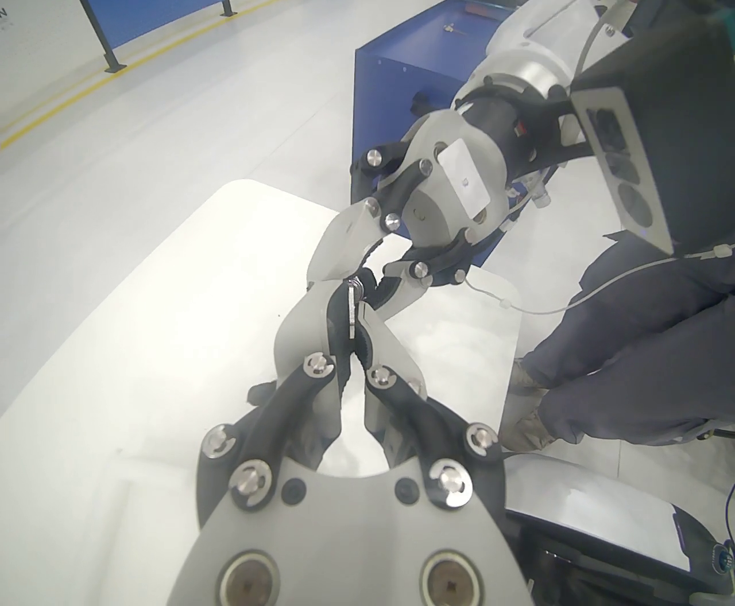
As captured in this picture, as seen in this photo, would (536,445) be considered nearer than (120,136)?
Yes

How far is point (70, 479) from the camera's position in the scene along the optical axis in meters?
0.295

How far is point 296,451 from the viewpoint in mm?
73

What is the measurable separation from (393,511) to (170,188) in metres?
1.826

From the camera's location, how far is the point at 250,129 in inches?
66.57

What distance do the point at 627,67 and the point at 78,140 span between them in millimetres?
2671

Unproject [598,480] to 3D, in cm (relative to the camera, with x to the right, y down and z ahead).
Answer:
(56.6, 41.5, 59.4)

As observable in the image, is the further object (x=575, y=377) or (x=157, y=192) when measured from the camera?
(x=157, y=192)

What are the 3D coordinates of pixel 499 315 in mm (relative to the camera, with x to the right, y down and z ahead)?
(223, 20, 425)

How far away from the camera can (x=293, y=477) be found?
6.5 cm

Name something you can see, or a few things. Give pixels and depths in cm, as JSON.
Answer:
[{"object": "key", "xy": [350, 313], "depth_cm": 11.2}]

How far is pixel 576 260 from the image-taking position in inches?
51.88

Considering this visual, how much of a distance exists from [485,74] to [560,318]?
4.210 feet

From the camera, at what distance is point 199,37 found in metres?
2.464

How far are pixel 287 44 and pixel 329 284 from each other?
3.307m

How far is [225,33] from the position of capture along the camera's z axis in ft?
8.189

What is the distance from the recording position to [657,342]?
18.48 inches

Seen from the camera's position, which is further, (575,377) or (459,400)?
(575,377)
